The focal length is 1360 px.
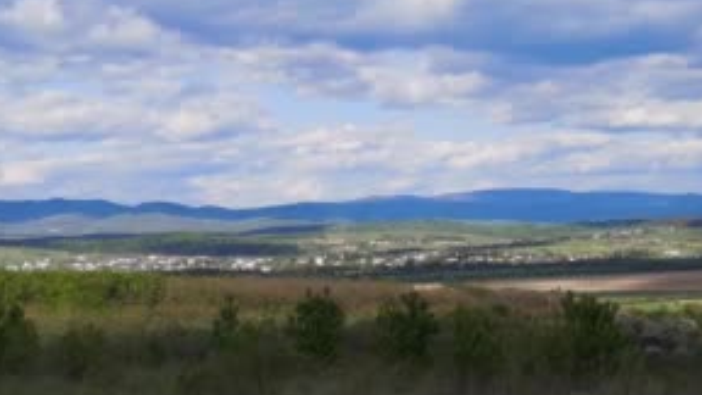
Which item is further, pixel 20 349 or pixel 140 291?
pixel 140 291

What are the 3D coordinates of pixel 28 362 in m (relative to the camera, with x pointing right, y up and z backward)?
(-5.10, -2.59, -21.73)

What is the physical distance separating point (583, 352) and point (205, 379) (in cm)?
865

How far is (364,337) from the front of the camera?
2955cm

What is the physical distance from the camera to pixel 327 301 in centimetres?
2583

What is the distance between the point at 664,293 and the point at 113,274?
22.0 meters

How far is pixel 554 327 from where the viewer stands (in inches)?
953

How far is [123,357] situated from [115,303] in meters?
21.1

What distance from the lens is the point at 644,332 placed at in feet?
106

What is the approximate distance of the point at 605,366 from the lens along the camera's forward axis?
23065mm

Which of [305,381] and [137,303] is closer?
[305,381]

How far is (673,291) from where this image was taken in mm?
57045

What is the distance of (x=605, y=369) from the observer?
75.4ft

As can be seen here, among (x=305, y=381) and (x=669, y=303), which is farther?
(x=669, y=303)

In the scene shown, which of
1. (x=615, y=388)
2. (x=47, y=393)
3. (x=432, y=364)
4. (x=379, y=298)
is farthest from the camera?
(x=379, y=298)

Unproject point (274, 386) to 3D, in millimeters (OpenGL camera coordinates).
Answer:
(-968, -2380, -17351)

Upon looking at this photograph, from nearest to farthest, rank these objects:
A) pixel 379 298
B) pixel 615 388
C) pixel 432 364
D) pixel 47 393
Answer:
pixel 47 393
pixel 615 388
pixel 432 364
pixel 379 298

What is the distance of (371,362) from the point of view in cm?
2420

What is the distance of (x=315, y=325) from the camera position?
24527 millimetres

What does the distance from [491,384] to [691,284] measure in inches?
1728

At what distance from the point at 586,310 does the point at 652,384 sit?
4040mm

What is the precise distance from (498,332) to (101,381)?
32.3 feet

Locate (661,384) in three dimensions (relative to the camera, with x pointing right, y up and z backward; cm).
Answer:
(454, -272, -1994)
